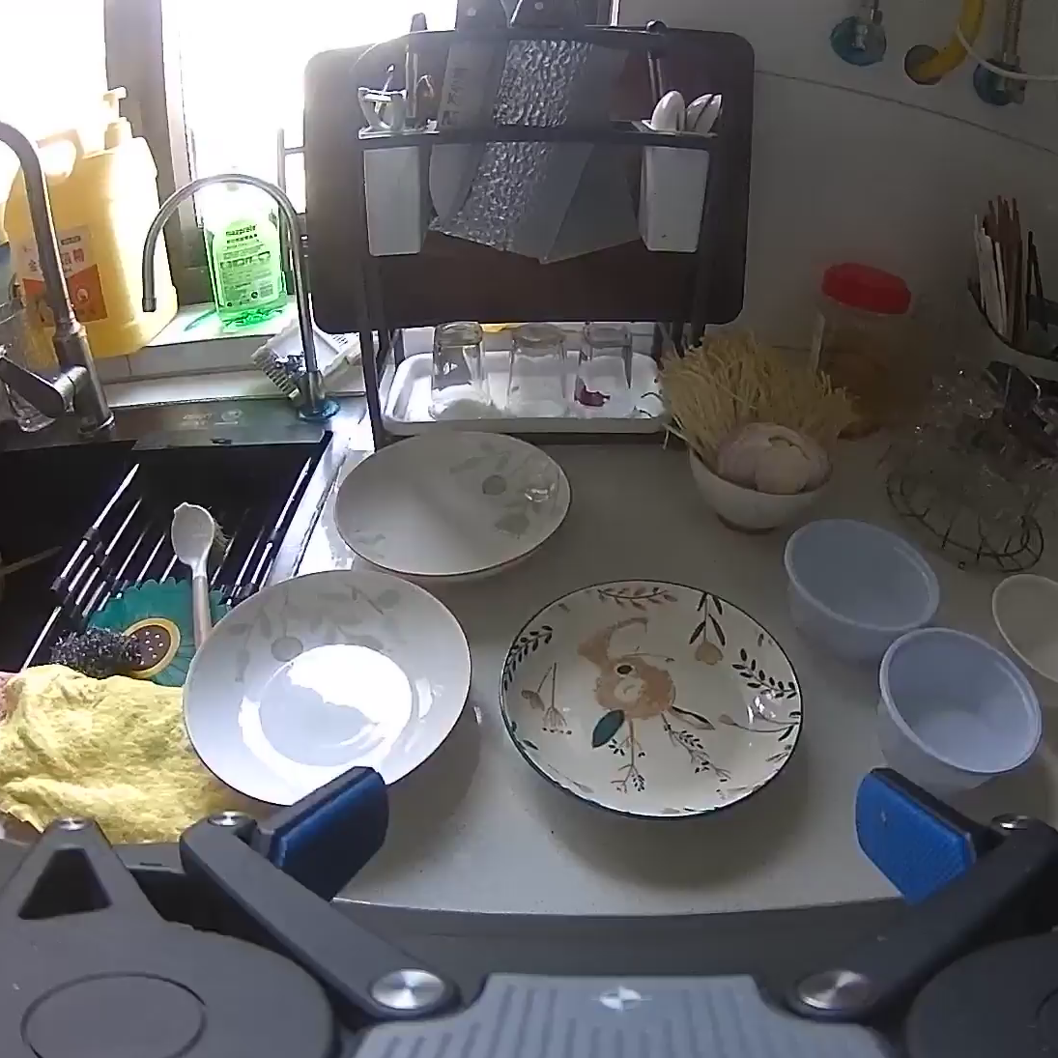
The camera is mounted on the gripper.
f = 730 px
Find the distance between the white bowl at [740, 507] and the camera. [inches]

21.5 inches

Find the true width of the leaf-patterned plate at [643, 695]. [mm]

182 millimeters

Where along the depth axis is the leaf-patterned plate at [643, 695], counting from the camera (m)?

0.456 meters

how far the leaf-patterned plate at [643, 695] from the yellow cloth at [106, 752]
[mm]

355 millimeters

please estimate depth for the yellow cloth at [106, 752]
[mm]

368 millimeters

